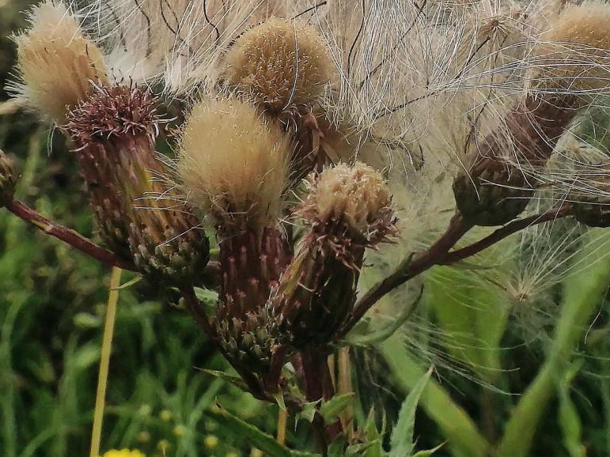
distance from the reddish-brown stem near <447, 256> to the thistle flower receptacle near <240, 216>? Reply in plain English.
Best guess: 0.019 m.
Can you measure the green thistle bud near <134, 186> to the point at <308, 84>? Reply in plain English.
My estimate is 0.018 m.
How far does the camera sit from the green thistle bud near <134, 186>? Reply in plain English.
Approximately 0.110 m.
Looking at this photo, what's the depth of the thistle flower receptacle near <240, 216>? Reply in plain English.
Roughly 0.106 m from the viewpoint.
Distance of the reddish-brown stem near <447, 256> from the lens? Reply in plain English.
0.108 m.
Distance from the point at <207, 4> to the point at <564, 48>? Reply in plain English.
Looks like 0.036 m.
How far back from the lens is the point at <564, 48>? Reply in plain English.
Maybe 0.107 m.
